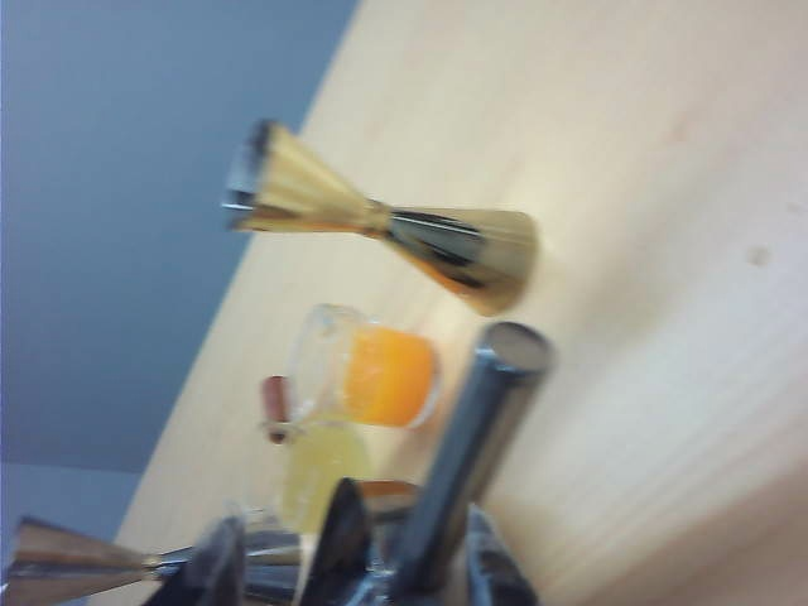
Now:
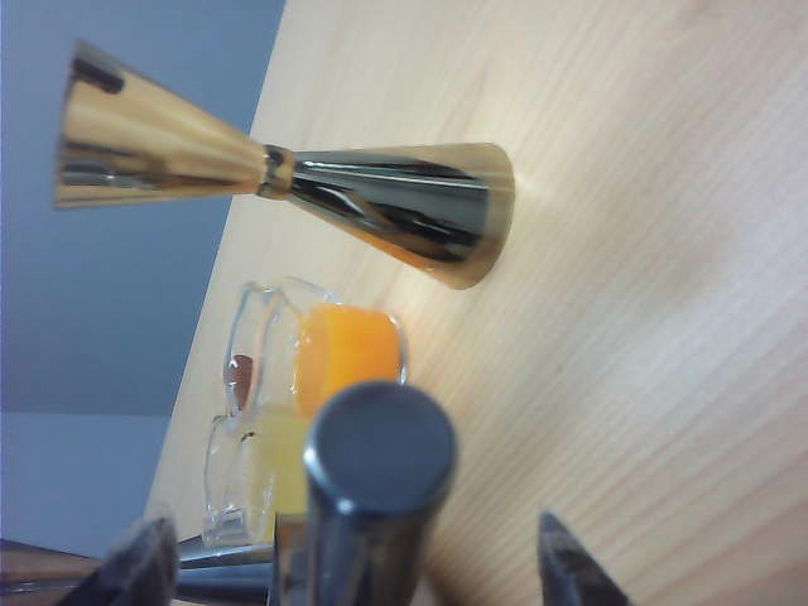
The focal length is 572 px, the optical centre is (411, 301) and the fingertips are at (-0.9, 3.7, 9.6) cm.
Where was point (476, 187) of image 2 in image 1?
[509, 241]
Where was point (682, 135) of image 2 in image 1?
[665, 214]
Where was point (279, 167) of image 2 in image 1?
[375, 215]
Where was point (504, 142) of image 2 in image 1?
[531, 211]
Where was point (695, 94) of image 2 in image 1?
[675, 188]
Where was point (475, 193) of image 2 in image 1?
[509, 245]
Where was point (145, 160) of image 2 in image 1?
[299, 207]
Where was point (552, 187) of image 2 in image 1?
[568, 244]
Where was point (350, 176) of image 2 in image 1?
[424, 225]
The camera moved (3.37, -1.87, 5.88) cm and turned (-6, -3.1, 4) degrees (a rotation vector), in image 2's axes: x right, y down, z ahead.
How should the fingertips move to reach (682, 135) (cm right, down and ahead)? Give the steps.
In image 1: (665, 214)
Lens distortion: small
Corrected for the turn = (665, 214) rotated by (6, 3.1, -4) degrees = (700, 129)
Disparity in x = 700 − 682 = 18 px
Pixels from centre = 700 − 411 = 289 px
Depth = (focal length × move right − pixels from centre × move ahead) / disparity = (572 × 3.37 − 289 × 5.88) / 18 = (1927.64 − 1699.32) / 18 = 228.32 / 18 = 12.7 cm
Right of the camera = (x − centre x) × depth / focal length = (682 − 411) × 12.7 / 572 = 6.0 cm
Down from the camera = (y − centre y) × depth / focal length = (135 − 301) × 12.7 / 572 = -3.7 cm
From the fingertips = (right, down, depth) − fingertips = (6.0, -3.7, 12.7) − (-0.9, 3.7, 9.6) = (6.9, -7.4, 3.1) cm
Between the fingers? no
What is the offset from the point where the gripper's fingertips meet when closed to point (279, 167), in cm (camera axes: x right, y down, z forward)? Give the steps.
In image 1: (375, 215)
Lens distortion: small
Corrected for the turn = (375, 215) rotated by (6, 3.1, -4) degrees = (397, 155)
Disparity in x = 397 − 279 = 118 px
Pixels from centre = 397 − 411 = -14 px
Depth = (focal length × move right − pixels from centre × move ahead) / disparity = (572 × 3.37 − (-14) × 5.88) / 118 = (1927.64 − (-82.32)) / 118 = 2009.96 / 118 = 17.0 cm
Right of the camera = (x − centre x) × depth / focal length = (279 − 411) × 17.0 / 572 = -3.9 cm
Down from the camera = (y − centre y) × depth / focal length = (167 − 301) × 17.0 / 572 = -4.0 cm
From the fingertips = (right, down, depth) − fingertips = (-3.9, -4.0, 17.0) − (-0.9, 3.7, 9.6) = (-3.0, -7.7, 7.4) cm
Between the fingers? no
